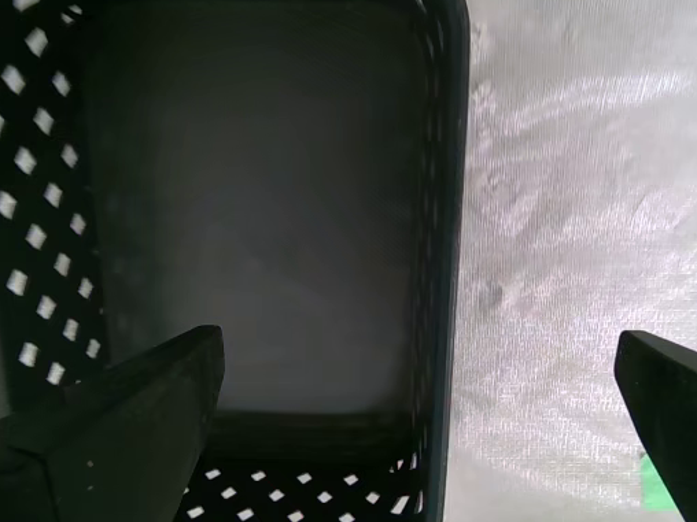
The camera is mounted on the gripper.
Q1. Would you say the point at (x=666, y=296) lies more than 9 cm from where the camera is?
(A) No (B) Yes
A1. B

Q2. In three-dimensional space, how far apart are the point at (x=666, y=296) and the point at (x=88, y=118)?
(A) 145.3 cm (B) 22.3 cm (C) 41.6 cm (D) 77.8 cm
A2. B

Q3. need distance the point at (x=504, y=473) to the point at (x=72, y=339)
(A) 33.1 cm (B) 17.6 cm (C) 9.4 cm
A3. B

